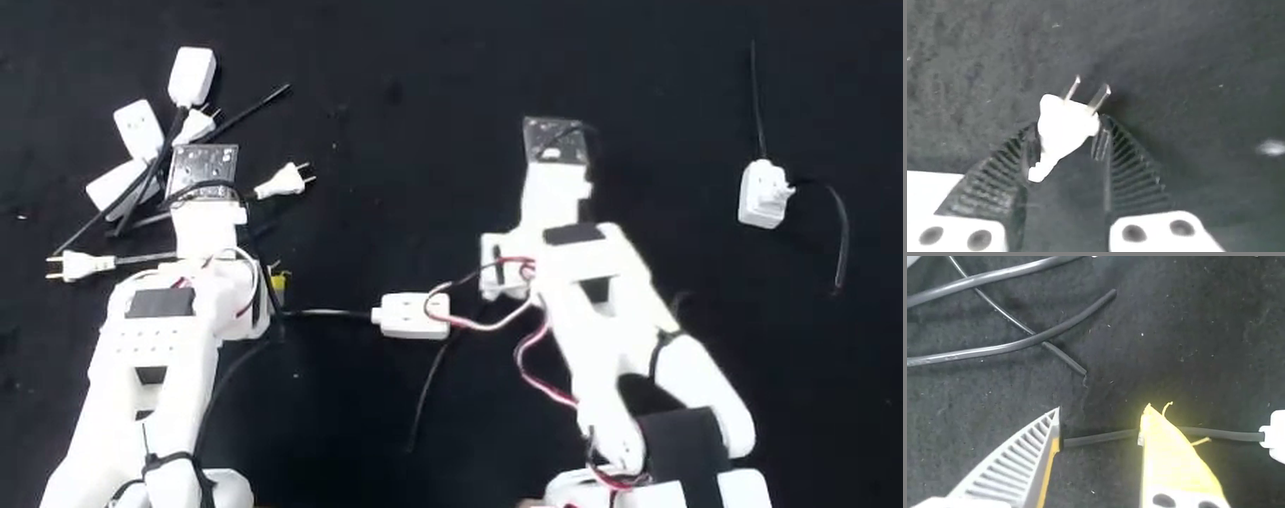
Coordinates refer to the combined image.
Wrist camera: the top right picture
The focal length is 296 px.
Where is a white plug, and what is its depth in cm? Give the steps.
Position in the image: (1064, 120)
Edges: (1040, 111), (1073, 150)
Size in the image = √((1073 − 1040)² + (150 − 111)²) = 51 px
Physical size ≈ 2.0 cm
Depth = focal length × physical size ÷ size in the image = 296 × 2.0 ÷ 51 = 11.6 cm
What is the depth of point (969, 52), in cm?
12.8
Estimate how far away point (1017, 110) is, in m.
0.13
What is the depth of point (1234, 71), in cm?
11.6
